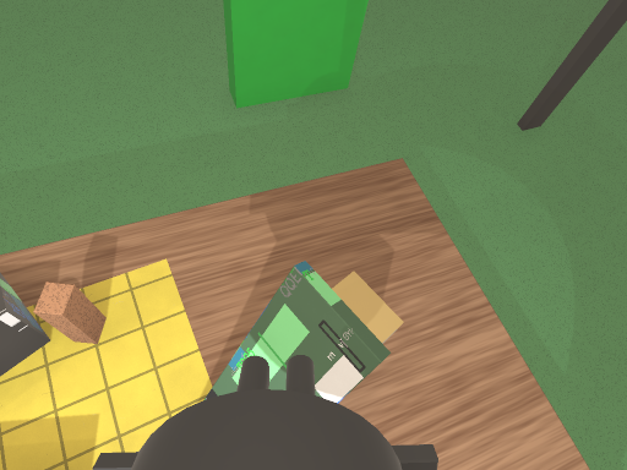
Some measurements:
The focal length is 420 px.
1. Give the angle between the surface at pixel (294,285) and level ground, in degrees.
Roughly 61 deg
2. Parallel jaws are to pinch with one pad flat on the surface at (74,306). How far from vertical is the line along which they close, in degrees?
Roughly 90 deg
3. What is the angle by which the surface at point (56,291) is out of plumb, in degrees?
Roughly 90 deg
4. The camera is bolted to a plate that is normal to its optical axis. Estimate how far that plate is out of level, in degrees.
Roughly 31 deg
